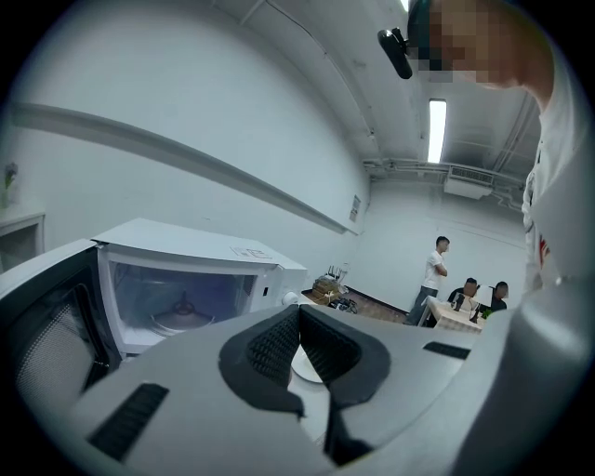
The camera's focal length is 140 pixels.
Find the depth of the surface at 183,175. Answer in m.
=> 0.90
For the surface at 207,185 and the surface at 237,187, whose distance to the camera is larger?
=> surface at 237,187
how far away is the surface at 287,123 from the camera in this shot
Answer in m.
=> 1.29
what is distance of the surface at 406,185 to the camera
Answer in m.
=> 2.84
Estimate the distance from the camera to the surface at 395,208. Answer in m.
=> 3.00
